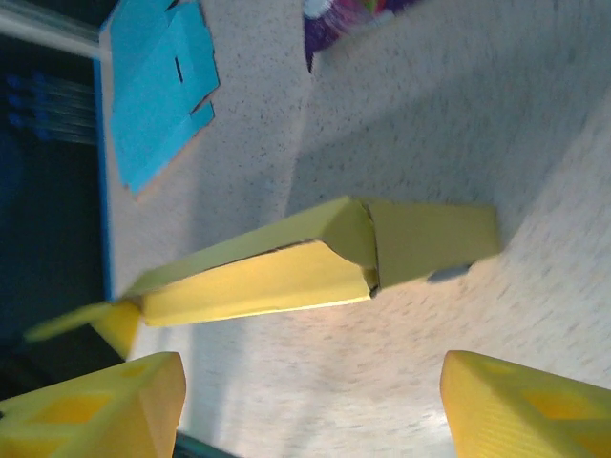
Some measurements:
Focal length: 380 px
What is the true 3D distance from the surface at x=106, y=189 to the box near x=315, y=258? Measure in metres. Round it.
0.72 m
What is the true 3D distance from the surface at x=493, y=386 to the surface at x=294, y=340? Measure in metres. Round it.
0.29 m
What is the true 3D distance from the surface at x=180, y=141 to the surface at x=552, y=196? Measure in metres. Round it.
0.42 m
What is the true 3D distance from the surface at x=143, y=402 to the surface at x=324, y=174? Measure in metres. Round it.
0.26 m
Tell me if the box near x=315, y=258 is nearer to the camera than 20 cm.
Yep
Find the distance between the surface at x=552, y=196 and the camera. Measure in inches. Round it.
8 in
